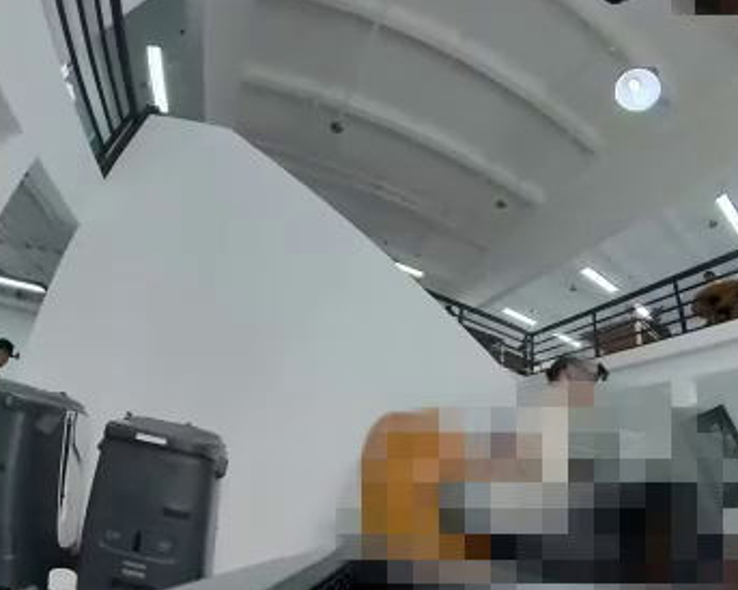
Pixel column 351, row 175 vs pixel column 282, row 414: is the first one farther from the camera?
Yes
Distance between pixel column 472, row 321 and pixel column 317, row 153 please
Roughly is fine. Reply in plain English.
Around 398 centimeters.
is pixel column 511, row 390 further away than 400 centimeters from cam
No
When you look at this photo, can you tell me which of the two, pixel column 472, row 321 or pixel column 199, row 300, is positioned farther away from the camera that took it? Reply in plain English.
Pixel column 472, row 321 is more distant.
By how much does the camera's distance to pixel column 317, row 153 exceed its distance to pixel column 175, row 410? Roughly is fine. Reply in plain English.
About 421 centimeters further away.
How far are pixel column 199, row 300 and pixel column 511, row 390 from each other? Roughly is fine. Reply in plain English.
~270 centimeters
